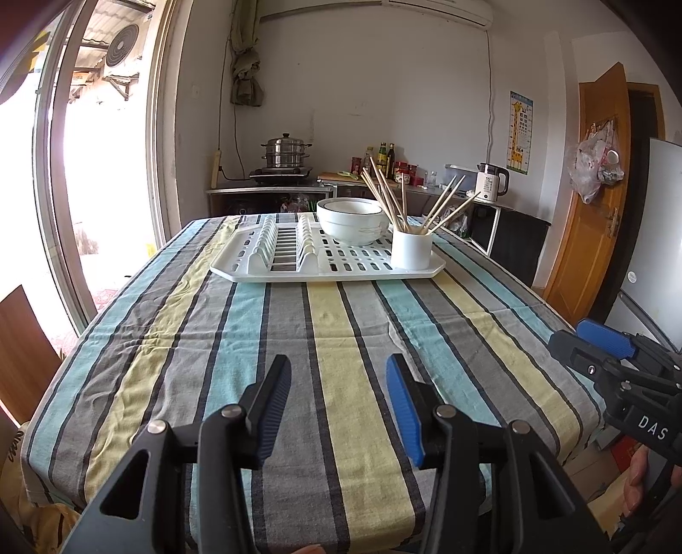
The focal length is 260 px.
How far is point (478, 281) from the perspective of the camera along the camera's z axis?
0.431 meters

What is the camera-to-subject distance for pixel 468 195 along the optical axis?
55.00 inches

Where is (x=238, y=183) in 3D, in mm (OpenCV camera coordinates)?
(-614, -684, 1447)

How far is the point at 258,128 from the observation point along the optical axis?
4.975 ft

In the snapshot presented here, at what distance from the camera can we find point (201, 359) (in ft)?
0.761

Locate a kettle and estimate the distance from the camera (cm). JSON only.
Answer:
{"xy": [489, 183], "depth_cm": 123.8}

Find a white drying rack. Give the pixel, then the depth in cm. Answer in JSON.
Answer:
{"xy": [298, 272], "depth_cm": 38.3}

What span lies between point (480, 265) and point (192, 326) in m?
0.529

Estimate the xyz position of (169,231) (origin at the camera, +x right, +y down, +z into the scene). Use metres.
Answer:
(-0.867, -0.321, 1.133)

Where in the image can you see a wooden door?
(574, 245)

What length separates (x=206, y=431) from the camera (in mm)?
63

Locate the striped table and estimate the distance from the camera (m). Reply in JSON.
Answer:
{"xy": [333, 341], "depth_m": 0.274}

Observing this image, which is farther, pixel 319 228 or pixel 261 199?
pixel 261 199

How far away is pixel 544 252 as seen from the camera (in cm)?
164.5

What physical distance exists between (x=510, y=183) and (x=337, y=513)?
7.412ft

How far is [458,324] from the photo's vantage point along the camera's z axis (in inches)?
12.16

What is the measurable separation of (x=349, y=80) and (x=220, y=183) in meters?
1.118

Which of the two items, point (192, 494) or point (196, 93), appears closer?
point (192, 494)

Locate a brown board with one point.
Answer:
(25, 341)

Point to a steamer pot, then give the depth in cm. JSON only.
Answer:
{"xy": [284, 154], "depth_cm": 135.2}

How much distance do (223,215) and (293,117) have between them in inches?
32.61

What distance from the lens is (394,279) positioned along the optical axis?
0.403m

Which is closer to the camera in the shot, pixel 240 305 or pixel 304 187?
pixel 240 305
